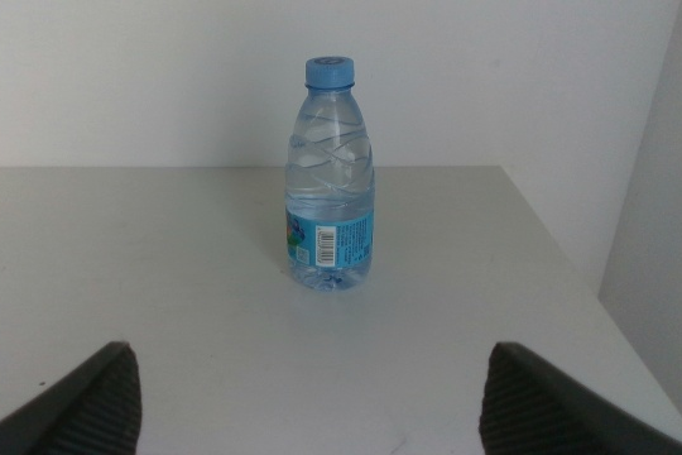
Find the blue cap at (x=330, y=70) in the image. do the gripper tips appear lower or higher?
lower
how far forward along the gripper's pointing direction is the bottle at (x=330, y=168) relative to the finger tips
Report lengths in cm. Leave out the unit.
25.9
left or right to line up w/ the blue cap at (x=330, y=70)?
right
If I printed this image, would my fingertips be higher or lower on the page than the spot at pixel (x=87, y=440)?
higher
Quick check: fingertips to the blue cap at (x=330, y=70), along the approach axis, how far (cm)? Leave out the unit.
26.1
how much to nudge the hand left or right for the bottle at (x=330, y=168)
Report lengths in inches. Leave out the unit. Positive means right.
+0.9
